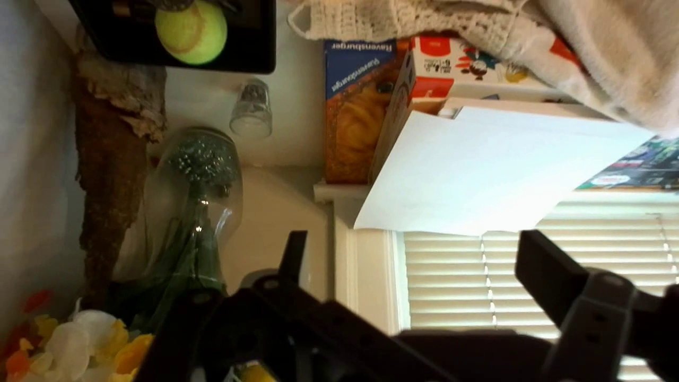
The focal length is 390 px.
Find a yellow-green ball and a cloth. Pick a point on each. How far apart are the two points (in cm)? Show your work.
Yellow-green ball: pixel (192, 28), depth ≈ 34.4 cm
Cloth: pixel (616, 31), depth ≈ 34.2 cm
Gap across the image ≈ 37.3 cm
Depth gap = 34.4 - 34.2 = 0.2 cm
Distance = √(gap across the image² + depth gap²) = √(37.3² + 0.2²) = 37.3 cm
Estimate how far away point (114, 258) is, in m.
0.388
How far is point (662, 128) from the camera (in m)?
0.357
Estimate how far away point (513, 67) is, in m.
0.354
